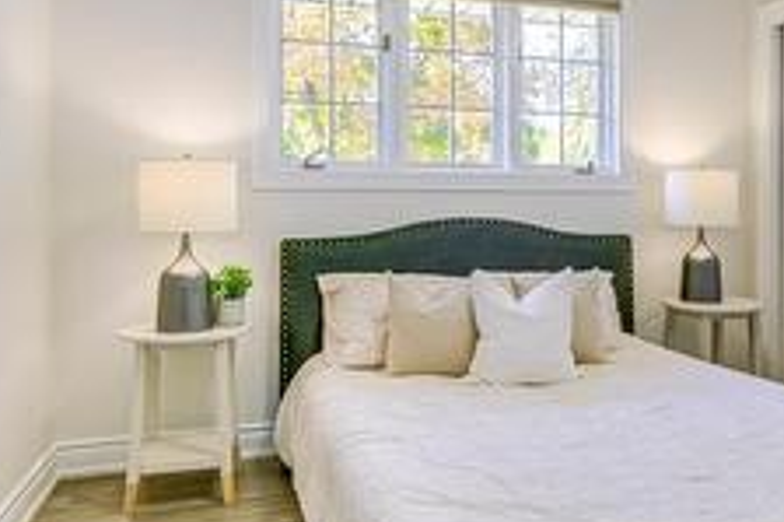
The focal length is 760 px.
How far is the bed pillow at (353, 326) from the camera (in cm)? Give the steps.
Endpoints: (353, 273), (353, 368)
Physical span ≈ 37.2 cm
Span in the image = 368 - 273 = 95 px
Distance from the camera = focal length * physical span / span in the image = 760 * 37.2 / 95 = 297.6 cm
